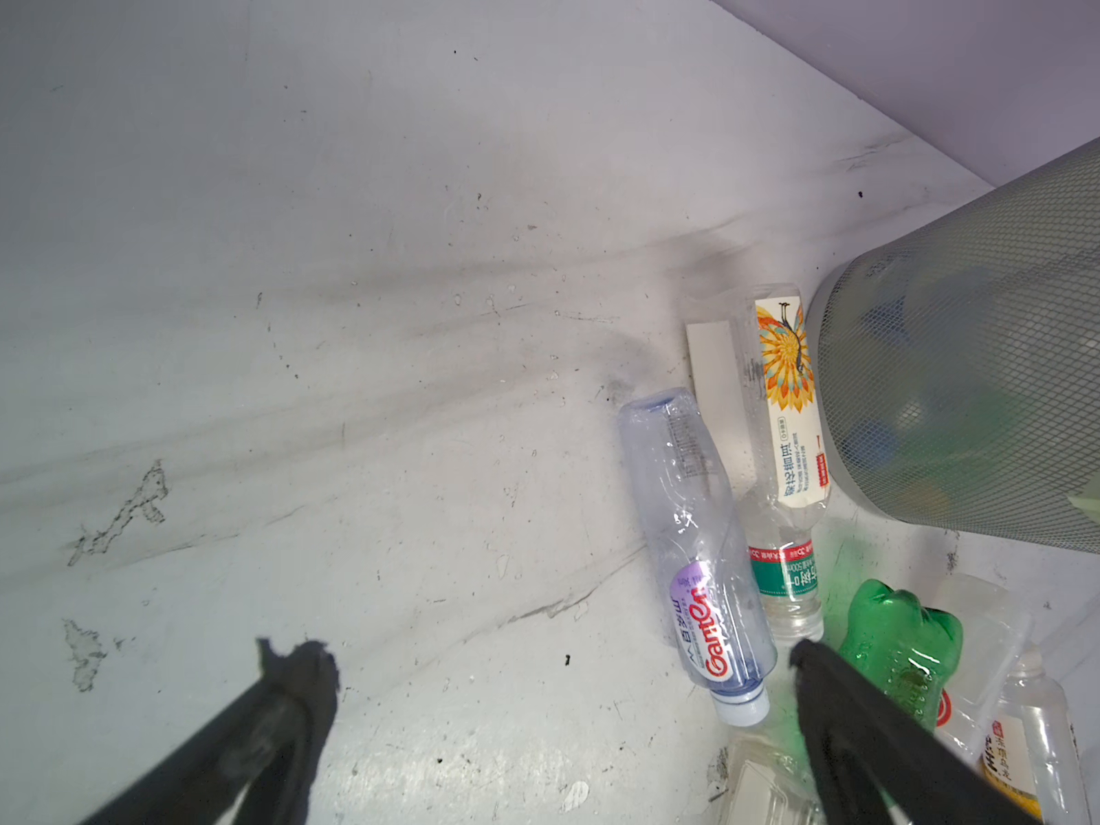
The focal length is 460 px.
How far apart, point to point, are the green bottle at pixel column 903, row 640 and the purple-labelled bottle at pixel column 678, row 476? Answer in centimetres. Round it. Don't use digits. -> eighteen centimetres
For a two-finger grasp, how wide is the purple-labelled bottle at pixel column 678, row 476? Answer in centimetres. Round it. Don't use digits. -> five centimetres
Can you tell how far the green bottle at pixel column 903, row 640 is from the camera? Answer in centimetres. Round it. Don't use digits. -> twenty-nine centimetres
